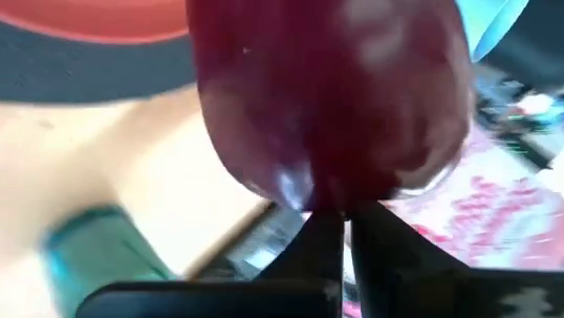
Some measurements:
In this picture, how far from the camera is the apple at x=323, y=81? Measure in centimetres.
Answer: 8.7 cm
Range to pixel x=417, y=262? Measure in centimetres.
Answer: 6.0 cm
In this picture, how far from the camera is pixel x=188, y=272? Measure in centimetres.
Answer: 47.2 cm
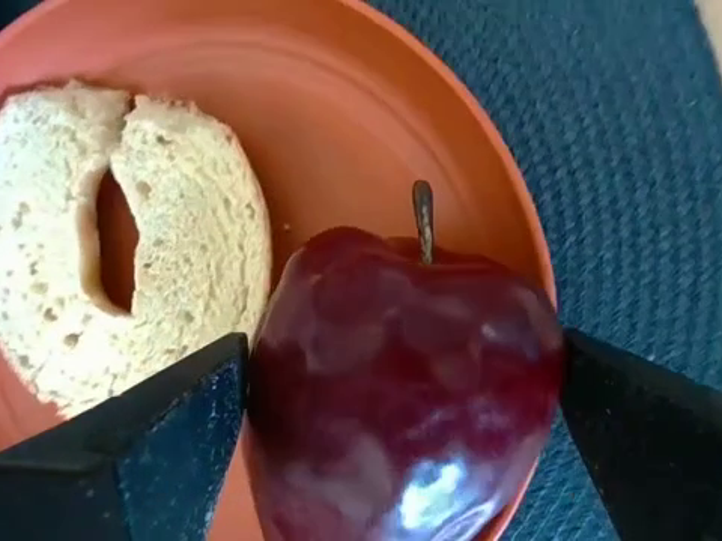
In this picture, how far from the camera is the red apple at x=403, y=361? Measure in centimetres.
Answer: 8.4 cm
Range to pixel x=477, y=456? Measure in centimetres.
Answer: 8.5 cm
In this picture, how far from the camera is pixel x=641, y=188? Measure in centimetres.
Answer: 13.8 cm
